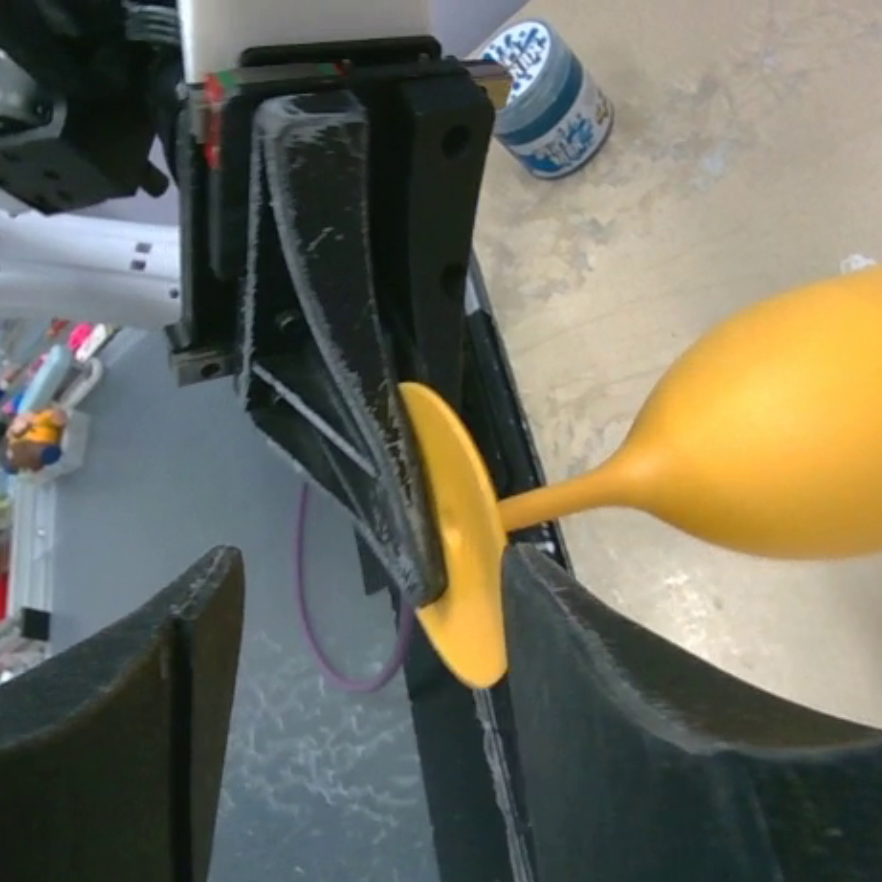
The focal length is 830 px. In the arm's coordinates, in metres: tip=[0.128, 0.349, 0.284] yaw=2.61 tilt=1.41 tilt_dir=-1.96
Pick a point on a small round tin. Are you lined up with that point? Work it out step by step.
Small round tin: at (553, 123)
Where the gripper would land if lowered vertically: (823, 734)
Offset right in the picture ≈ -0.056 m
Offset up in the picture ≈ 0.343 m
Picture right, in the arm's axes = (cos(yaw), sin(yaw)) = (cos(2.61), sin(2.61)) = (-0.862, 0.507)
Picture up, in the arm's axes = (-sin(yaw), cos(yaw)) = (-0.507, -0.862)
Move = offset right × picture right + offset up × picture up = -0.056 × (-0.862, 0.507) + 0.343 × (-0.507, -0.862) = (-0.126, -0.324) m
Goal = tip + move = (0.128, 0.349) + (-0.126, -0.324) = (0.002, 0.025) m
Length of the move = √((-0.126)² + (-0.324)²) = 0.348 m
Lined up (within 0.02 m)? 0.348 ≥ 0.02, so no
